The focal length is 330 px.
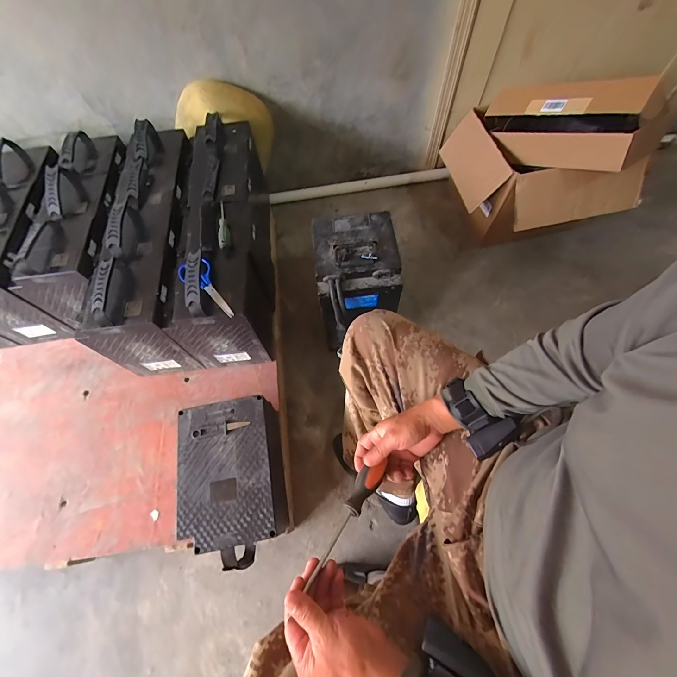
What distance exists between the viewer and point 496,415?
0.452 metres

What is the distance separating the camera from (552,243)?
3.552ft

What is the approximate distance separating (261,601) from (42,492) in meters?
0.565

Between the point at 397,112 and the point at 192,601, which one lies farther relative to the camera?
the point at 397,112

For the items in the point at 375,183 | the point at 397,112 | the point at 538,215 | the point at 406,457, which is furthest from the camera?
the point at 375,183

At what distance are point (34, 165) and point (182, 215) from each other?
1.643ft

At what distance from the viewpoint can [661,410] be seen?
199 mm

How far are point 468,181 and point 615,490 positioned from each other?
37.72 inches

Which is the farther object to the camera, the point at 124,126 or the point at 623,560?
the point at 124,126

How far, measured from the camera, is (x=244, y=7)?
773mm

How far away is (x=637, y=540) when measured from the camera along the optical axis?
203 mm

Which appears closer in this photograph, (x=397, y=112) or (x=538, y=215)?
(x=538, y=215)

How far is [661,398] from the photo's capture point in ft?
0.677

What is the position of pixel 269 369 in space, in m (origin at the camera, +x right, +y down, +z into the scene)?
(-0.182, 0.081, 0.863)

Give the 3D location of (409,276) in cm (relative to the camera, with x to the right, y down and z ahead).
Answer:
(23.6, -20.7, 109.7)

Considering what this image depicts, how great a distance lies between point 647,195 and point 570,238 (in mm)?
278

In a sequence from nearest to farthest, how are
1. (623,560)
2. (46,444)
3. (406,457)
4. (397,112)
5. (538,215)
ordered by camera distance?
(623,560) < (406,457) < (46,444) < (538,215) < (397,112)

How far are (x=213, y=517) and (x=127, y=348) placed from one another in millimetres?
408

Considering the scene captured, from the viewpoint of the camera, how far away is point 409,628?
0.395 meters

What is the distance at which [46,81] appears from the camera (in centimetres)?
83.9

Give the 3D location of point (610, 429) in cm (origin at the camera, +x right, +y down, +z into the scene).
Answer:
(19.2, 6.4, 23.2)

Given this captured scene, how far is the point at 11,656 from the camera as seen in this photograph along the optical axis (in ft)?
2.307

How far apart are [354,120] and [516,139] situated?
488 millimetres
